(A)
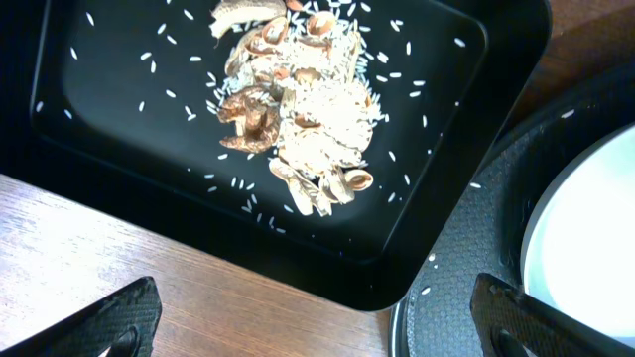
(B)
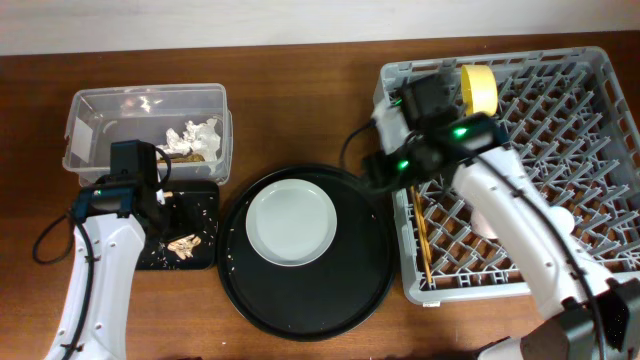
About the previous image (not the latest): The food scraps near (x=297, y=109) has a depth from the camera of 18.3 cm.
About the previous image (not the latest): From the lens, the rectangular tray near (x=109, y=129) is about 20.8 cm away.
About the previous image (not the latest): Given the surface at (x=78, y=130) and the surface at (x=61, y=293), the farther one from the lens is the surface at (x=61, y=293).
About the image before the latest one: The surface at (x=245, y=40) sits 18.1 cm from the camera.
